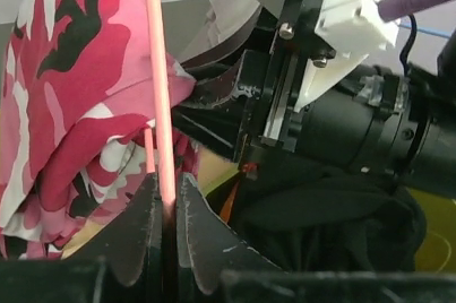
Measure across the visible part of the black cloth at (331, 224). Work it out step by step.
True size ≈ 19.5 cm
Edge pixels: (236, 198), (418, 248)
Apparent size = √((418 - 236)² + (248 - 198)²) = 189 px
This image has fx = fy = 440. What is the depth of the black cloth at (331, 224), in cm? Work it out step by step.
Depth = focal length · true size / apparent size = 440 · 19.5 / 189 = 45.4 cm
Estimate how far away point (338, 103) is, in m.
0.21
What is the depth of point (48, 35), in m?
0.28
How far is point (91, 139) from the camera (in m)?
0.24
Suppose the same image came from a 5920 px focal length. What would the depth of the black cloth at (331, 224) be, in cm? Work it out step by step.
Depth = focal length · true size / apparent size = 5920 · 19.5 / 189 = 610.8 cm
